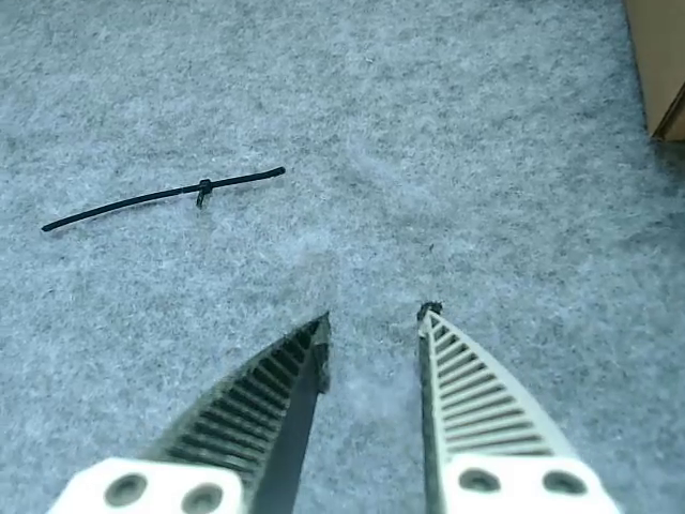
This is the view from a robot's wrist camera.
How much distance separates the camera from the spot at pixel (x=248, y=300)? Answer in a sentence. Measured from the camera, the spot at pixel (x=248, y=300) is 17.8 cm away.
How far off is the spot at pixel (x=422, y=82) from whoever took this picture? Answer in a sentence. The spot at pixel (x=422, y=82) lies at roughly 19.7 cm from the camera.
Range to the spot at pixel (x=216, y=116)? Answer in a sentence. The spot at pixel (x=216, y=116) is at a depth of 21.4 cm.
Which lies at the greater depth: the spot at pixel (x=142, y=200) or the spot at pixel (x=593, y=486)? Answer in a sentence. Of the pair the spot at pixel (x=142, y=200) and the spot at pixel (x=593, y=486), the one farther out is the spot at pixel (x=142, y=200).
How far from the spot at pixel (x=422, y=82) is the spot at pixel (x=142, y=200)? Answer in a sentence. Measured point to point, the spot at pixel (x=142, y=200) and the spot at pixel (x=422, y=82) are 12.5 cm apart.
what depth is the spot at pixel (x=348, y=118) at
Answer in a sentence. The camera is separated from the spot at pixel (x=348, y=118) by 19.9 cm.
